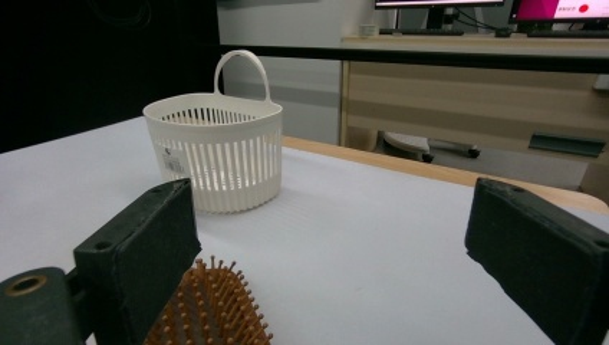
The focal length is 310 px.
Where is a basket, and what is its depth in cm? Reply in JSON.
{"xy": [214, 131], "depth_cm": 28.5}
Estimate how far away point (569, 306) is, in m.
0.06
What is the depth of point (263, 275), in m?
0.25
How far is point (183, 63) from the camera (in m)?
1.49
